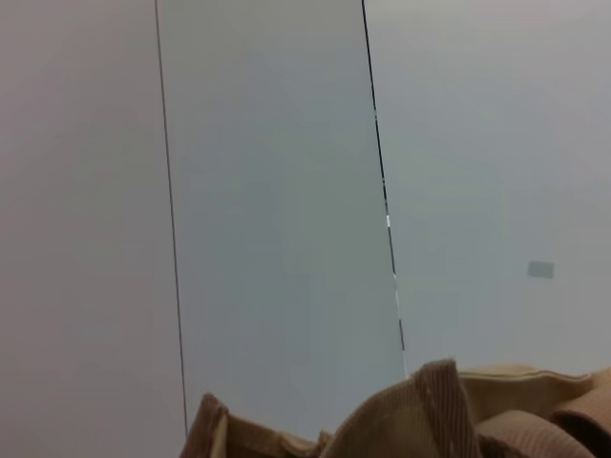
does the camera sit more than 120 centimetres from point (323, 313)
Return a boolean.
False
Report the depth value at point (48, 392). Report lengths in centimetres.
Approximately 44.6 centimetres
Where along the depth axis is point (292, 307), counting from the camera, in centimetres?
Approximately 68.2 centimetres
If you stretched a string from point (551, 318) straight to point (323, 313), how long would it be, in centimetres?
Approximately 30.0 centimetres
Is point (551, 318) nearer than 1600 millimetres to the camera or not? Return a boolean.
True
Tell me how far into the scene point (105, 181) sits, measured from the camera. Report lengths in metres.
Approximately 0.508 metres
